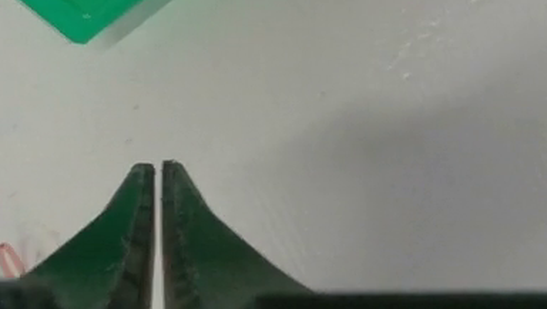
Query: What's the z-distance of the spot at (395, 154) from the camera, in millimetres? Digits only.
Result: 246
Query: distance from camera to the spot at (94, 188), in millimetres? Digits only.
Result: 303
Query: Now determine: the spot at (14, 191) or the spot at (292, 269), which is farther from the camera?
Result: spot at (14, 191)
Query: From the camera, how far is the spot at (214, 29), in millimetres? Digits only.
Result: 272
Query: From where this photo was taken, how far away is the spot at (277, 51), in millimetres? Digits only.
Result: 262
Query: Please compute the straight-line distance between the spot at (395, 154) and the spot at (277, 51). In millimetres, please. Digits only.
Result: 64
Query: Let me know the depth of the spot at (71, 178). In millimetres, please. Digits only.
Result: 309
